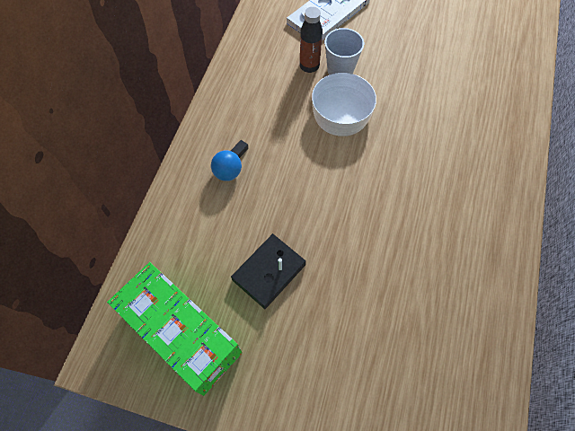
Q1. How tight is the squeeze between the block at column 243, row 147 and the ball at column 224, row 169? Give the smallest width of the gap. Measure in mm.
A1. 10 mm

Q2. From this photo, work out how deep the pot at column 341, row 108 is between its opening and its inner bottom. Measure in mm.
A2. 47 mm

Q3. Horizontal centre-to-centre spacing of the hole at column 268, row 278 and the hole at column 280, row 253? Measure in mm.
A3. 48 mm

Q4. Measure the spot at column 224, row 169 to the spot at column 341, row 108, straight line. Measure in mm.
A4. 288 mm

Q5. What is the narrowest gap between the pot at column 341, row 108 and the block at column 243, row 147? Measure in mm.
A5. 144 mm

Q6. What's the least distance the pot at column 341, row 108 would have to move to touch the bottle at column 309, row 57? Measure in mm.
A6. 60 mm

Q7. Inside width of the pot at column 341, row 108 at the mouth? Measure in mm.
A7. 123 mm

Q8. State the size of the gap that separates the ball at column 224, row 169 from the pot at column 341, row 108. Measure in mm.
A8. 175 mm

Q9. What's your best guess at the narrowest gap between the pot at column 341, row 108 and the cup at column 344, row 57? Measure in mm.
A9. 16 mm

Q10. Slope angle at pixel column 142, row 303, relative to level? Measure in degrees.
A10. 0 degrees

